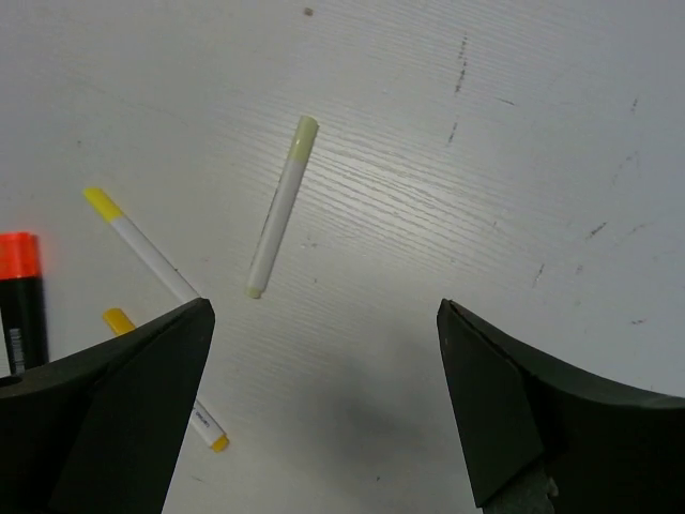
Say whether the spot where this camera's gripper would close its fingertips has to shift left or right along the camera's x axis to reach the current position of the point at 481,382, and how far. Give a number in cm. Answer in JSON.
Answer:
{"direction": "right", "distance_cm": 4.2}

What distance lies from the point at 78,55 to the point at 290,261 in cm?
21.9

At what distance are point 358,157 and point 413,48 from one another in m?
0.08

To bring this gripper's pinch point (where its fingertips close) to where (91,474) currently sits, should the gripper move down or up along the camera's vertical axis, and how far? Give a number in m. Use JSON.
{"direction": "down", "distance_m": 0.024}

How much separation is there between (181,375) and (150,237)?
19.8cm

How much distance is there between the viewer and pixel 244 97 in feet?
0.93

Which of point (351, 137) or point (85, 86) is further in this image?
point (85, 86)

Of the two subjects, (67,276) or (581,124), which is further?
(67,276)

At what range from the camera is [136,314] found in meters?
0.29

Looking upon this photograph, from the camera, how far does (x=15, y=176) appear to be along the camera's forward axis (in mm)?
306

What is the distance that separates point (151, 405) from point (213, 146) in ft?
0.72

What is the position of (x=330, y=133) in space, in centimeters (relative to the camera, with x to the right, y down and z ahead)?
(-0.8, -8.6, 27.7)

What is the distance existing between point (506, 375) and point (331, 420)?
0.20m

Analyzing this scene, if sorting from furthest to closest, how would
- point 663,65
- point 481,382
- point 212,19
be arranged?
point 212,19 → point 663,65 → point 481,382

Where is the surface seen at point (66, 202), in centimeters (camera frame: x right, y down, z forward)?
(-20.0, -4.4, 30.1)

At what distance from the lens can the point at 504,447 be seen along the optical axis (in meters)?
0.09

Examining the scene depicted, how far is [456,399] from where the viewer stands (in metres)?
0.13

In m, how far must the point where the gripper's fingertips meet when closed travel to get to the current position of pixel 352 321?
0.13

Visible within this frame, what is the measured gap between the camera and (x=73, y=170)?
30.1 cm

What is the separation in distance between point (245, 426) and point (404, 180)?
0.20m

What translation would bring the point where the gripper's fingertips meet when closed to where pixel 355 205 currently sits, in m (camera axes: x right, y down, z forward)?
(0.015, -0.055, 0.125)

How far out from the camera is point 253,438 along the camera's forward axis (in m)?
0.28

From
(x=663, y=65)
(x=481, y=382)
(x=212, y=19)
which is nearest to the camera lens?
(x=481, y=382)

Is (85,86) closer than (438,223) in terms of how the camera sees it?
No

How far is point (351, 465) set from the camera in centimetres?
27.2

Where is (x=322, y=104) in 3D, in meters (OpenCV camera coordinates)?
(-0.013, -0.106, 0.278)

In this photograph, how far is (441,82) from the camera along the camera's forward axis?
0.27 metres
